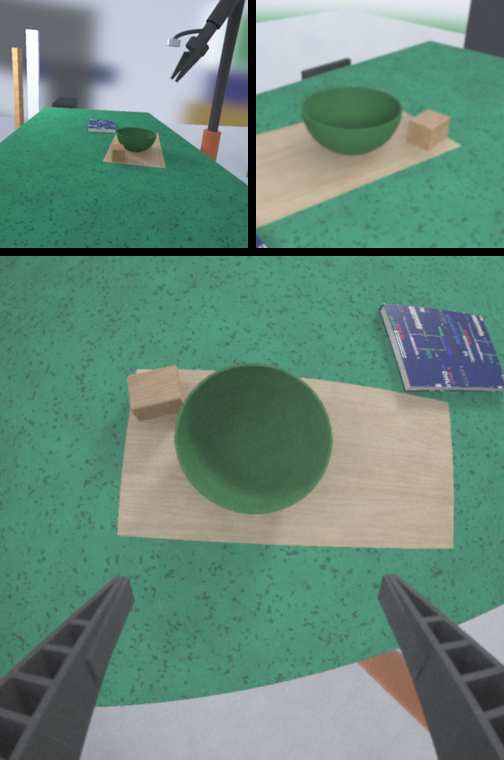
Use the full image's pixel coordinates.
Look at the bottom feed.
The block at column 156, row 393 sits 13.4 in from the camera.
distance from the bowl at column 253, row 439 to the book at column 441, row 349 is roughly 12.0 in
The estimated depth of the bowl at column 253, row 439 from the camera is 15.0 in.
